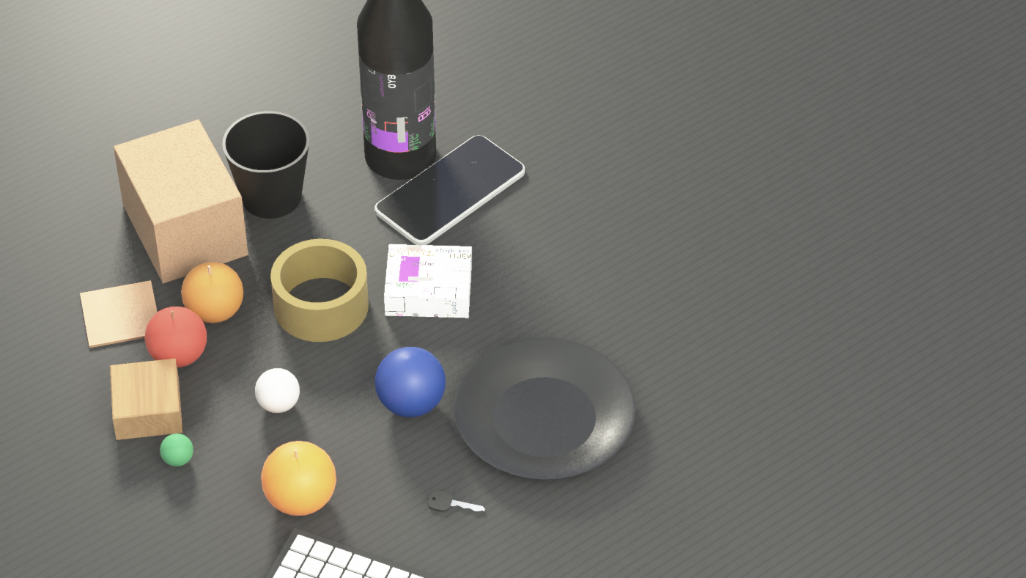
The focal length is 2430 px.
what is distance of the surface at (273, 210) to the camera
8 ft
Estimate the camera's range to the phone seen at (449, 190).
8 ft
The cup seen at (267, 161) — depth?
8 ft
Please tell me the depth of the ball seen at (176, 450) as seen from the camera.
7 ft
